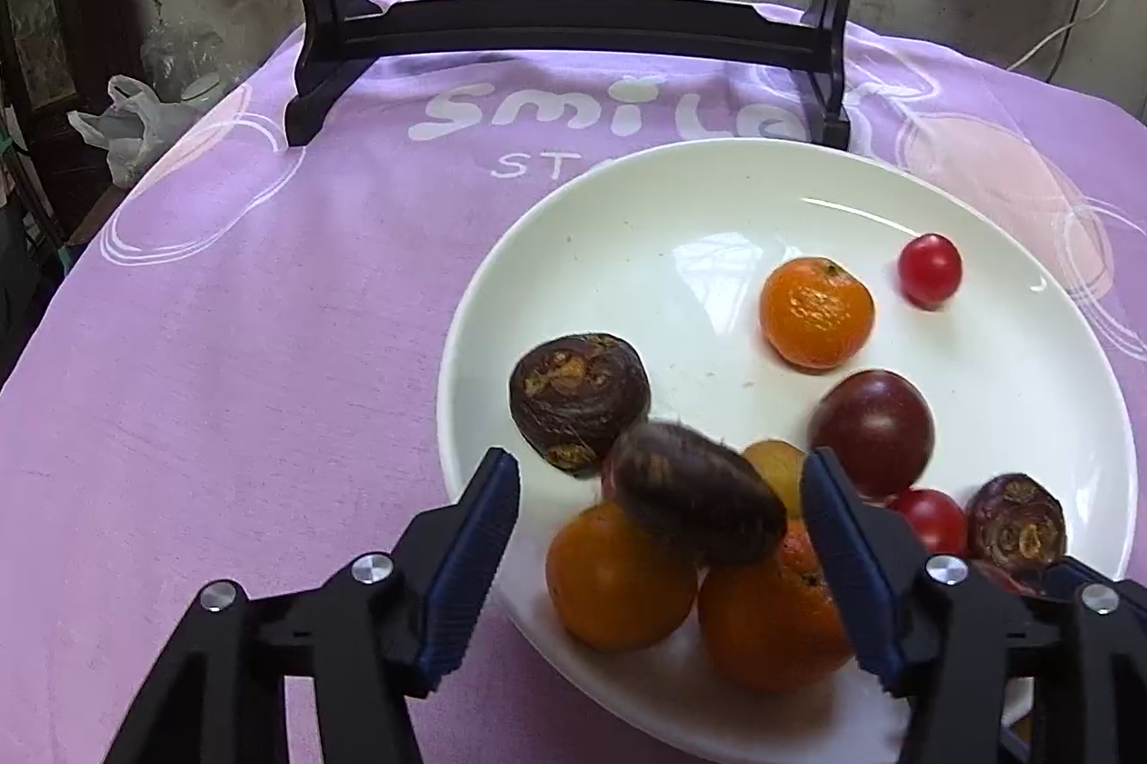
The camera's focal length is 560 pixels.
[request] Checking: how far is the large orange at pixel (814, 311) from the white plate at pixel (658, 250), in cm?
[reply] Around 7.7 cm.
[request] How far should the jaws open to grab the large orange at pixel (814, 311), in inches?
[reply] Approximately 1.6 in.
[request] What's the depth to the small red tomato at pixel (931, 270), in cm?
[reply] That's 21.6 cm.
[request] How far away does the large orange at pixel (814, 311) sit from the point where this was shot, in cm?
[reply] Around 18.6 cm.
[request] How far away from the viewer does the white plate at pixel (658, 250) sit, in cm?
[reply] Estimated at 23.5 cm.
